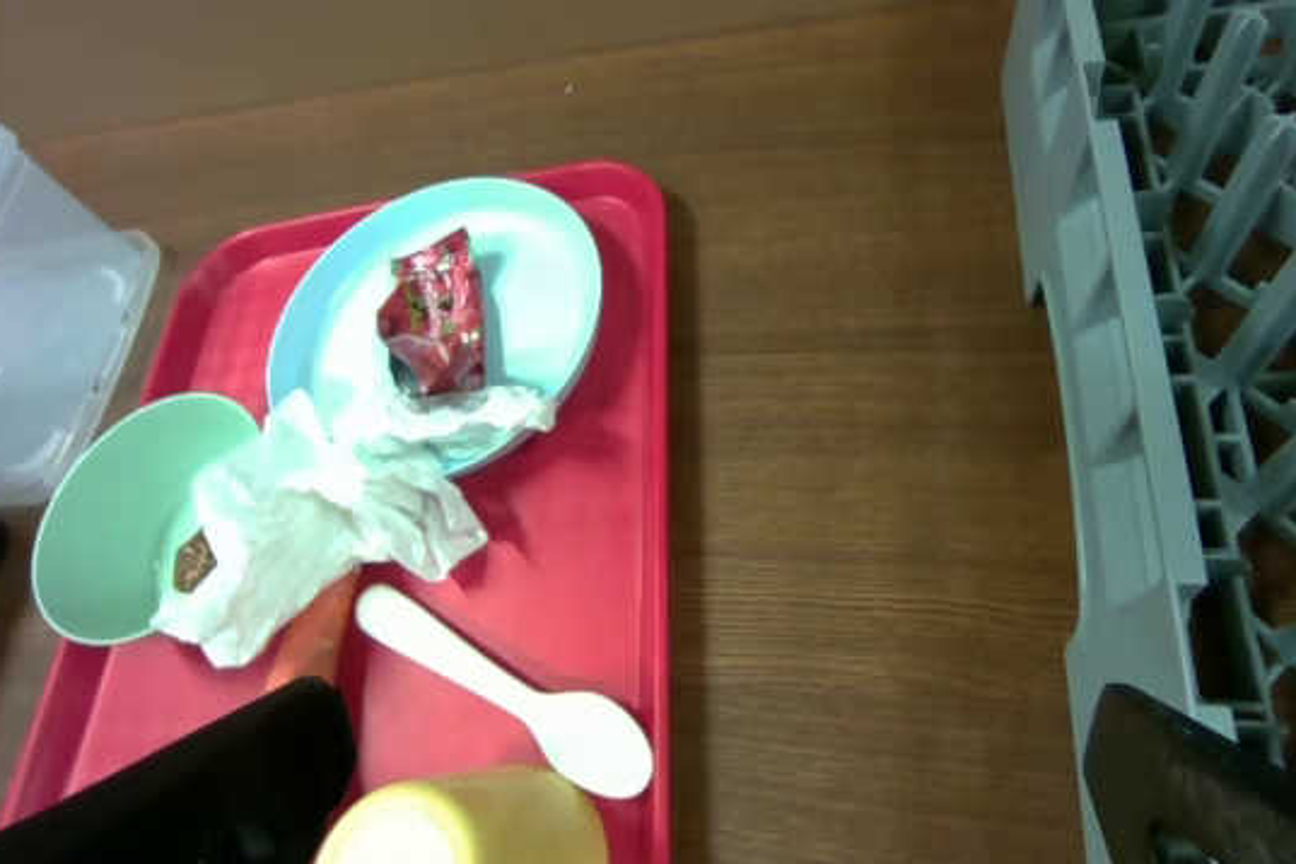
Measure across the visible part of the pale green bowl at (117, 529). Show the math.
True span ≈ 11.8 cm
Opposite edges: (65, 632), (193, 394)
Span in the image = sqrt((193 - 65)^2 + (632 - 394)^2) = 270 px
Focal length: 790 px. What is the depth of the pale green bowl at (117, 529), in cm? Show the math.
Depth = focal length * true span / span in the image = 790 * 11.8 / 270 = 34.5 cm
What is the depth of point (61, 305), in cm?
44.3
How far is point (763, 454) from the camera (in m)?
0.35
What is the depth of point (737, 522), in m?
0.34
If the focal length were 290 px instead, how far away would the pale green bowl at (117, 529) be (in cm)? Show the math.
Depth = focal length * true span / span in the image = 290 * 11.8 / 270 = 12.7 cm
